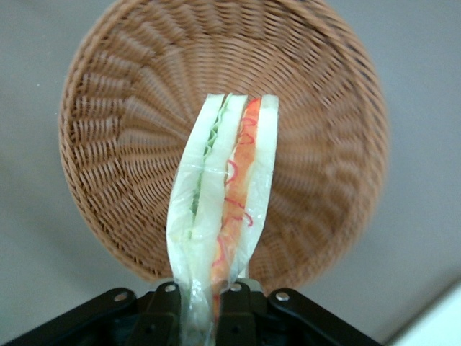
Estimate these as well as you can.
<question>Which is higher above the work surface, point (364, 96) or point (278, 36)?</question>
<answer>point (364, 96)</answer>
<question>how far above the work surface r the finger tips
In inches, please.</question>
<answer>approx. 5.7 inches</answer>
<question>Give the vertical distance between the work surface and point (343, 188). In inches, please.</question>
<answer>approx. 1.4 inches</answer>
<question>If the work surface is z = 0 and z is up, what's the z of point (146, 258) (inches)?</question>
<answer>approx. 1.7 inches</answer>
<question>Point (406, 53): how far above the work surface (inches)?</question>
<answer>approx. 0.0 inches</answer>
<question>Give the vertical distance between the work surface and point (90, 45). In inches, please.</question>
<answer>approx. 2.2 inches</answer>
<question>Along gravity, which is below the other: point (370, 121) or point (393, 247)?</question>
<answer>point (393, 247)</answer>
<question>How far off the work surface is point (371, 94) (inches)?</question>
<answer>approx. 2.3 inches</answer>
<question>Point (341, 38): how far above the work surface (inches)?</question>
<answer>approx. 2.3 inches</answer>
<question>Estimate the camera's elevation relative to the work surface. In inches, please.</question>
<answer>approx. 11.4 inches</answer>
